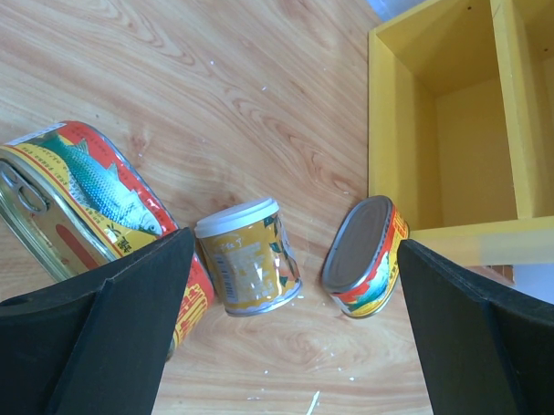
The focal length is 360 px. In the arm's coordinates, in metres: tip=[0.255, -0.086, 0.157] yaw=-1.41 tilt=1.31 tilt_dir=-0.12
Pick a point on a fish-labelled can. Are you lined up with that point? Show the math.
Fish-labelled can: pixel (360, 269)
Going straight down, the gripper lands at: (138, 268)
Error right in the image ≈ 0.198 m
Error up in the image ≈ 0.016 m
Image right, in the arm's axes = (cos(yaw), sin(yaw)) = (cos(-1.41), sin(-1.41)) = (0.160, -0.987)
Image up, in the arm's axes = (-sin(yaw), cos(yaw)) = (0.987, 0.160)
Move = error right × image right + error up × image up = 0.198 × (0.160, -0.987) + 0.016 × (0.987, 0.160) = (0.047, -0.193) m
Target = tip + move = (0.255, -0.086) + (0.047, -0.193) = (0.302, -0.279) m
Distance to move = √(0.047² + (-0.193)²) = 0.199 m
Lined up (within 0.02 m)? 0.199 ≥ 0.02, so no
